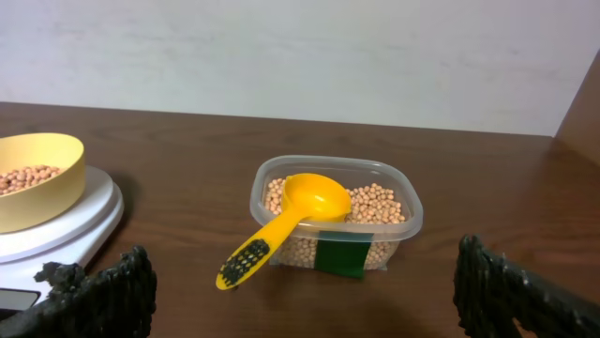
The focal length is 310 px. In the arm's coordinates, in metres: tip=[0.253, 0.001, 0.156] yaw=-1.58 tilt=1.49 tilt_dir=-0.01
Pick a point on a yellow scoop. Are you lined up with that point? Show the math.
Yellow scoop: at (292, 216)
Going straight down, the gripper lands: below the image
Offset right in the image ≈ -0.001 m
Offset up in the image ≈ 0.131 m
Image right, in the arm's axes = (cos(yaw), sin(yaw)) = (cos(-1.58), sin(-1.58)) = (-0.009, -1.000)
Image up, in the arm's axes = (-sin(yaw), cos(yaw)) = (1.000, -0.009)
Move = offset right × image right + offset up × image up = -0.001 × (-0.009, -1.000) + 0.131 × (1.000, -0.009) = (0.131, 0.000) m
Target = tip + move = (0.253, 0.001) + (0.131, 0.000) = (0.384, 0.001) m
Length of the move = √(0.131² + 0.000²) = 0.131 m
Lined up (within 0.02 m)? 0.131 ≥ 0.02, so no
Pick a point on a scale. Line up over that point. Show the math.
Scale: at (56, 234)
Going straight down, the gripper lands: below the image
Offset right in the image ≈ -0.209 m
Offset up in the image ≈ 0.138 m
Image right, in the arm's axes = (cos(yaw), sin(yaw)) = (cos(-1.58), sin(-1.58)) = (-0.009, -1.000)
Image up, in the arm's axes = (-sin(yaw), cos(yaw)) = (1.000, -0.009)
Move = offset right × image right + offset up × image up = -0.209 × (-0.009, -1.000) + 0.138 × (1.000, -0.009) = (0.140, 0.208) m
Target = tip + move = (0.253, 0.001) + (0.140, 0.208) = (0.393, 0.209) m
Length of the move = √(0.140² + 0.208²) = 0.251 m
Already lined up (within 0.02 m)? 0.251 ≥ 0.02, so no
